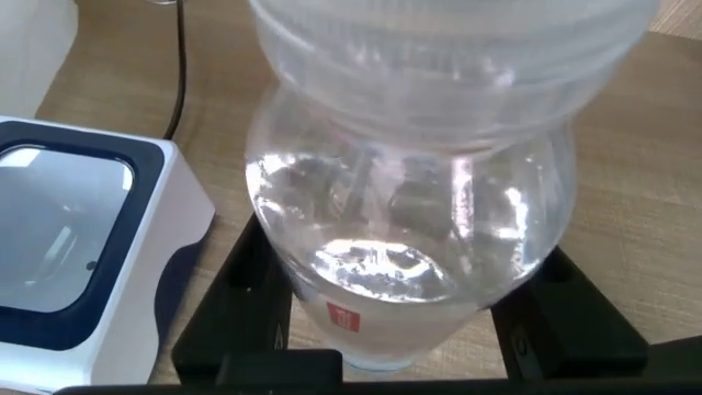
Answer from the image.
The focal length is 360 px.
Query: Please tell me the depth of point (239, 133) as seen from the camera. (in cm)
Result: Around 25.3 cm
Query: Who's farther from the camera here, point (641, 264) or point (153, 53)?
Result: Point (153, 53)
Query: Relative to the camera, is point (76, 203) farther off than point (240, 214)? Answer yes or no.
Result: No
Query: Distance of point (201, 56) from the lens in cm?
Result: Around 28.9 cm
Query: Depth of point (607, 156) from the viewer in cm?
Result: Around 26.9 cm
